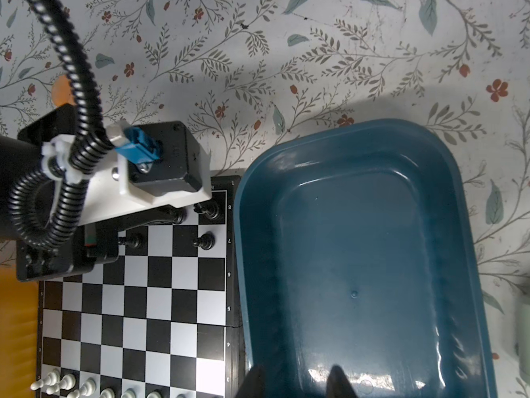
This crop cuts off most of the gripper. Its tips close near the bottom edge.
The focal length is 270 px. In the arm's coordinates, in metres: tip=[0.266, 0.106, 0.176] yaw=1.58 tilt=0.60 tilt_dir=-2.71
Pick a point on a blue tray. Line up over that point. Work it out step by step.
Blue tray: at (358, 244)
Where the gripper would land: (340, 299)
Gap right in the image ≈ 0.016 m
Gap up in the image ≈ 0.049 m
Image right, in the arm's axes = (cos(yaw), sin(yaw)) = (cos(1.58), sin(1.58)) = (-0.009, 1.000)
Image up, in the arm's axes = (-sin(yaw), cos(yaw)) = (-1.000, -0.009)
Move = gap right * image right + gap up * image up = 0.016 * (-0.009, 1.000) + 0.049 * (-1.000, -0.009) = (-0.049, 0.016) m
Goal = tip + move = (0.266, 0.106) + (-0.049, 0.016) = (0.217, 0.122) m
Distance to move = sqrt((-0.049)^2 + 0.016^2) = 0.052 m
Lined up to begin with (within 0.02 m)? 0.052 >= 0.02, so no
